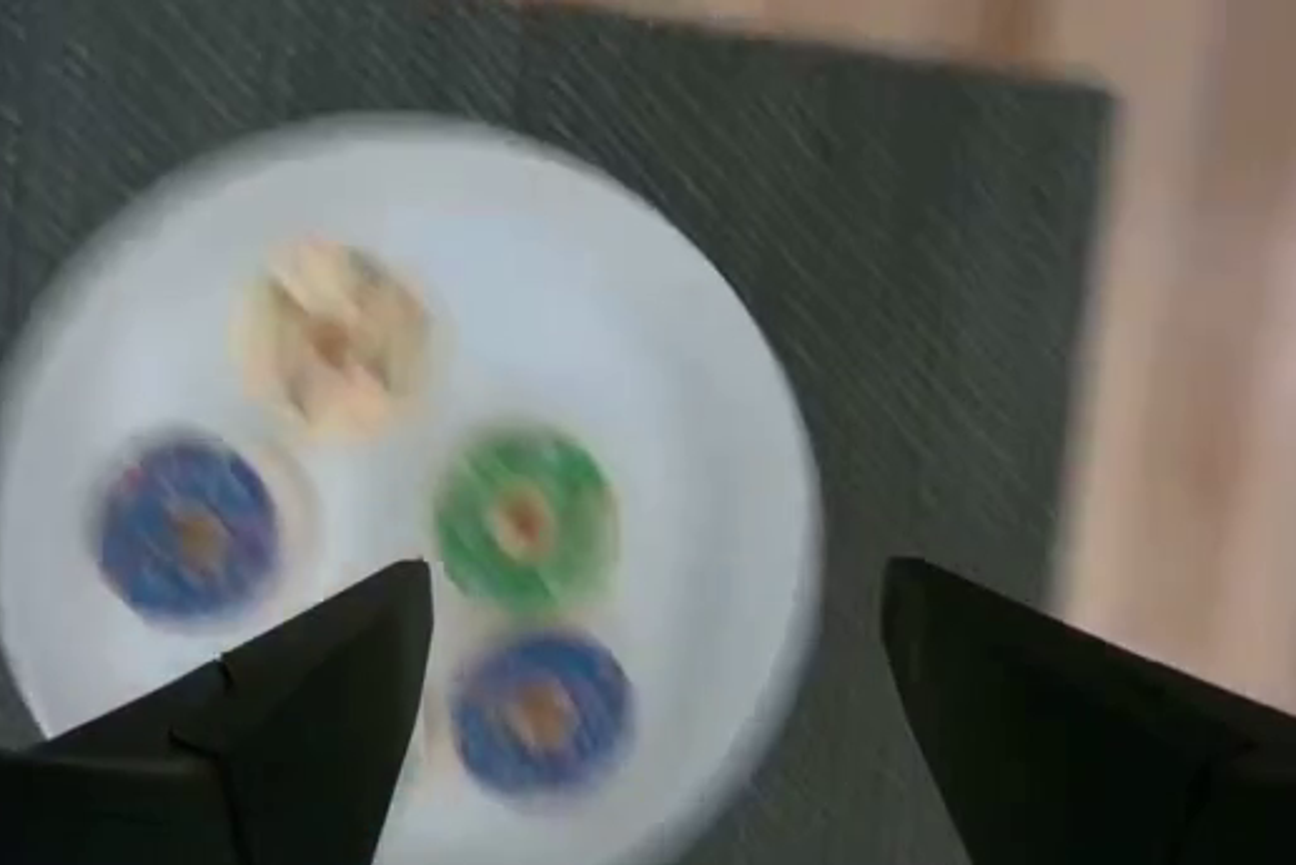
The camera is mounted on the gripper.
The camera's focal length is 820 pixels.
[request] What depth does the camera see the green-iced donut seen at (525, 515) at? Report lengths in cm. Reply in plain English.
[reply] The green-iced donut seen at (525, 515) appears at a camera distance of 19.3 cm.
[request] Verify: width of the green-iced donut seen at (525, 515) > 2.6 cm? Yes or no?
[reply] Yes.
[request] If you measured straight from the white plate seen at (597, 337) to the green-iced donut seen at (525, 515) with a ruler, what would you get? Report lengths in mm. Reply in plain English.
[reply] The estimated distance from the green-iced donut seen at (525, 515) to the white plate seen at (597, 337) is 52 mm.
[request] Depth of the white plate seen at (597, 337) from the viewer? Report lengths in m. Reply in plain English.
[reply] From the viewpoint of this photo, the white plate seen at (597, 337) is 0.212 m away.
